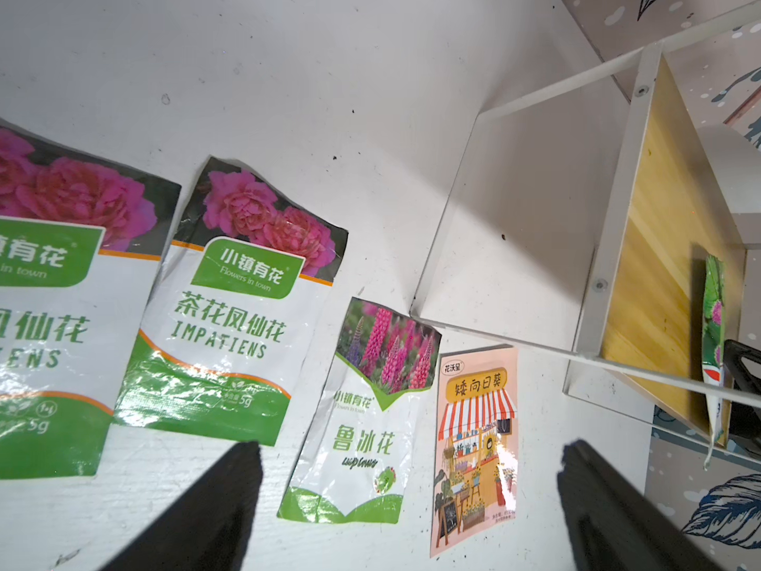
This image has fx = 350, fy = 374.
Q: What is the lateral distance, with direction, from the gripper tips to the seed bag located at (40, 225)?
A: 0.176m to the left
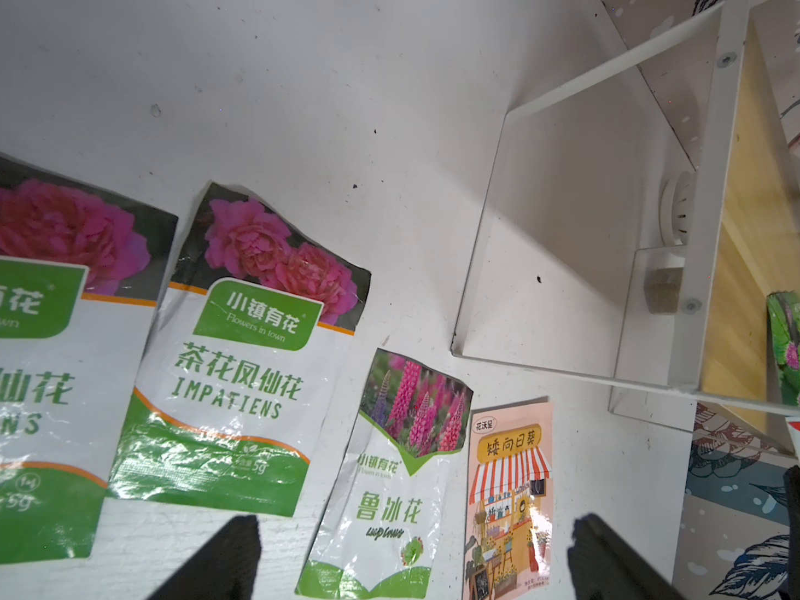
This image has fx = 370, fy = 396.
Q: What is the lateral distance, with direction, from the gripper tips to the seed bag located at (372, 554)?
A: 0.029m to the left
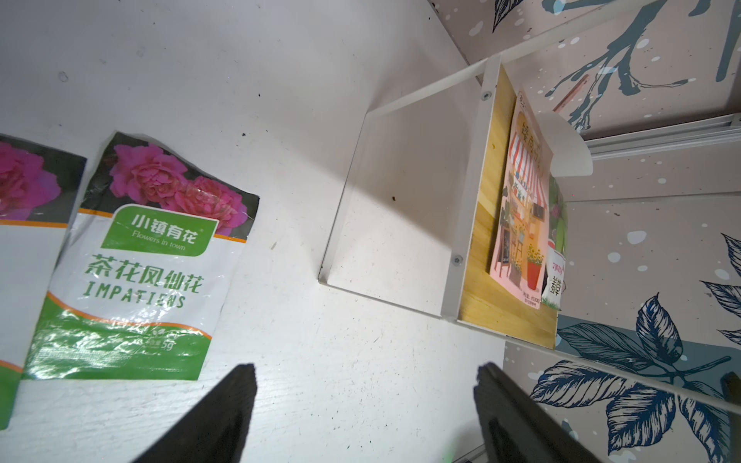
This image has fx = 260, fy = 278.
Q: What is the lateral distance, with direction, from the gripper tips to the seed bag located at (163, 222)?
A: 0.145m to the left
